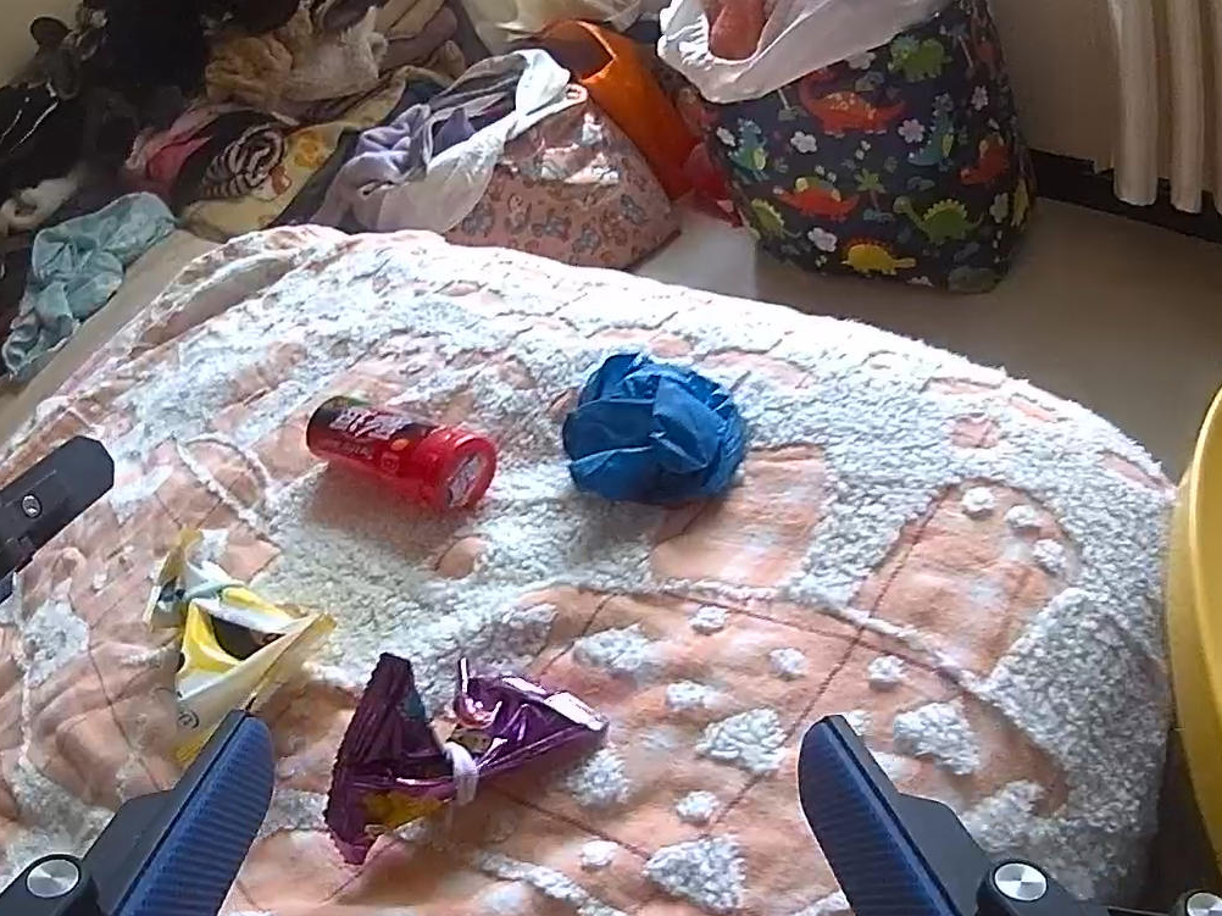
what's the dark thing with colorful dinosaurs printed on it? it's a big fabric bag.
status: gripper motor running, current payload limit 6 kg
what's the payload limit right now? the payload limit is 6 kg.
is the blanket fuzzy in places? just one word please yes
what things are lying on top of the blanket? a red canister, a crumpled blue ball, a shiny purple wrapper, a yellow and white wrapper
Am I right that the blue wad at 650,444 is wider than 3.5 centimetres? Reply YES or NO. YES.
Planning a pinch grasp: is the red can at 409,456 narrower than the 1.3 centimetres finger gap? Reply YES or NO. NO.
